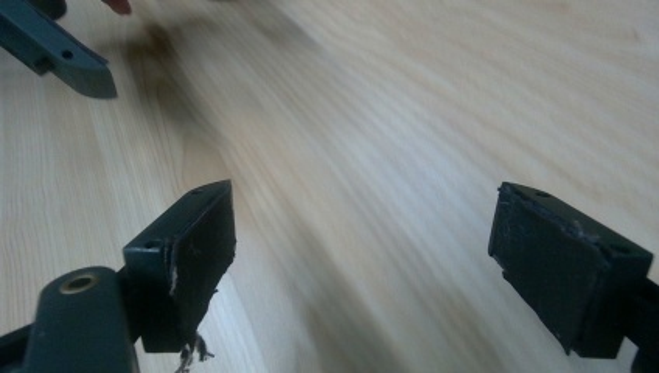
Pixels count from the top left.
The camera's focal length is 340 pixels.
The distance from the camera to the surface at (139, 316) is 6.6 cm.
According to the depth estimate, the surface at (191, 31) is 24.1 cm from the camera.
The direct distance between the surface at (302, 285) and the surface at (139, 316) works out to 7.3 cm.
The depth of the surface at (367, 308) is 12.4 cm.
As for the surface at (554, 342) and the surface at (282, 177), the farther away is the surface at (282, 177).
